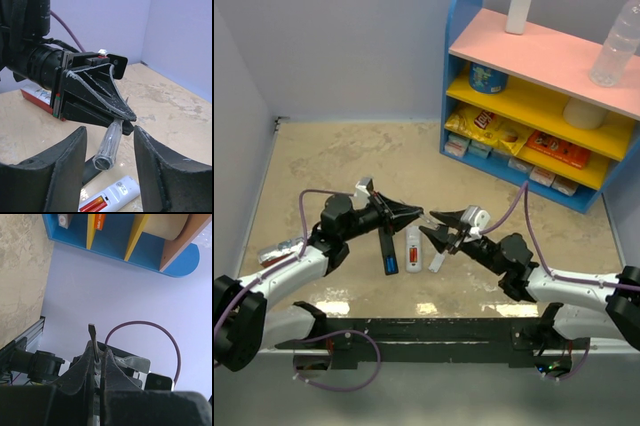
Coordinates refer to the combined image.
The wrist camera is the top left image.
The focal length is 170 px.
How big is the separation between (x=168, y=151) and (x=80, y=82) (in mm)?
114

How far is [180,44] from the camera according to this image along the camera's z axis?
0.691m

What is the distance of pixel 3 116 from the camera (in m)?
0.510

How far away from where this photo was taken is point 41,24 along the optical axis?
21.5 centimetres

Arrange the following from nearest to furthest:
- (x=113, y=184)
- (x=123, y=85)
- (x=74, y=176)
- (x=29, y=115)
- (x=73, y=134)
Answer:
(x=74, y=176), (x=73, y=134), (x=113, y=184), (x=29, y=115), (x=123, y=85)

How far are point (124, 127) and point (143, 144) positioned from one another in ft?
0.227

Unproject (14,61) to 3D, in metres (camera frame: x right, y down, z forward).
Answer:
(-0.123, -0.061, 0.238)

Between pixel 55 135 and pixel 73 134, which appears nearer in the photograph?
pixel 73 134

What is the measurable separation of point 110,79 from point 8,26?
142 mm

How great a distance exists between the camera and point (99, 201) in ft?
0.994

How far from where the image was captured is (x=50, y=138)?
44.6cm

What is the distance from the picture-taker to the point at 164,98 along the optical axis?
619 millimetres

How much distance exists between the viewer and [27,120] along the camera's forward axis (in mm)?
501

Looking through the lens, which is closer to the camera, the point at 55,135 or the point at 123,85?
the point at 55,135

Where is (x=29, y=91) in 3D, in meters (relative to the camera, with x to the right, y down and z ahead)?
(-0.236, -0.045, 0.538)

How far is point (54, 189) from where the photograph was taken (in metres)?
0.067

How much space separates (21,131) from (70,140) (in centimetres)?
41.4
